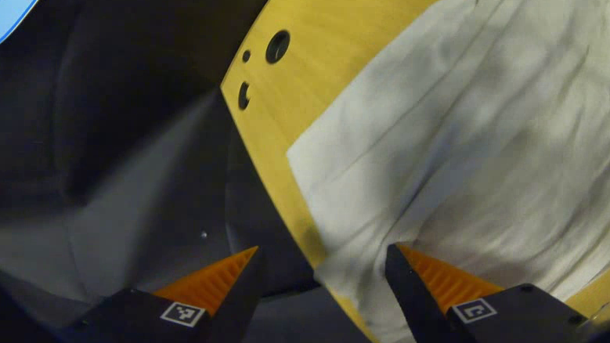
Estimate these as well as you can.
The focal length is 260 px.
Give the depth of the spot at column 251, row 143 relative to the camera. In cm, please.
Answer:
33.4 cm
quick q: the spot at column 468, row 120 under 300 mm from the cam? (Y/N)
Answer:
Y
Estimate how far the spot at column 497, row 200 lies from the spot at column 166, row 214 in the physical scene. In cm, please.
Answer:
49.5 cm
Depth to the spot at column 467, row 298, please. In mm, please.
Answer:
74 mm
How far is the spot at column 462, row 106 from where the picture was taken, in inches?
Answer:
5.1 in
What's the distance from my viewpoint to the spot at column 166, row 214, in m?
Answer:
0.426 m
